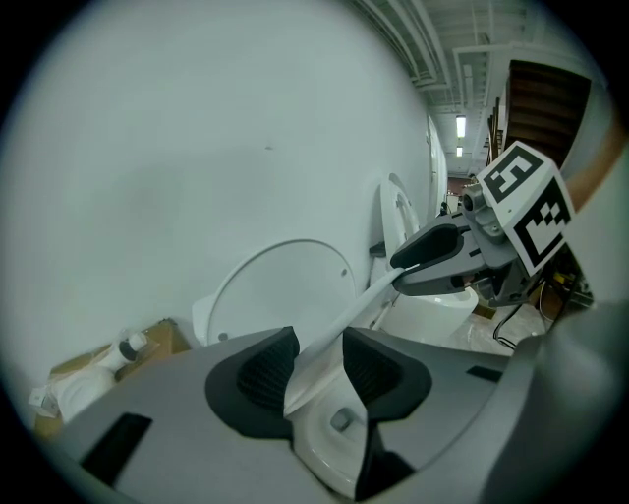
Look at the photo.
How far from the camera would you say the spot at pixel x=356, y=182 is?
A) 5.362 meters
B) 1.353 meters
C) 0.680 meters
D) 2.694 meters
C) 0.680 meters
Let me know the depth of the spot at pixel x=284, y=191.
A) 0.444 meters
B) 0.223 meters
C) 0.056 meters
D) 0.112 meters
A) 0.444 meters
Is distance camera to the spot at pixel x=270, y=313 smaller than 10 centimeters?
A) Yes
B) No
B) No
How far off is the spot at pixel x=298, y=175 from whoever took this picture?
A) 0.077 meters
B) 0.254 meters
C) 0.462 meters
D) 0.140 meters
C) 0.462 meters
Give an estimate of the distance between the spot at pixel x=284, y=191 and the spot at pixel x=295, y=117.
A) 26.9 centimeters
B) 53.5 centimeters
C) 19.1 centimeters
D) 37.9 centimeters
A) 26.9 centimeters
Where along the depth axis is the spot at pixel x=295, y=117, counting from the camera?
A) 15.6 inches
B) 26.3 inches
A) 15.6 inches
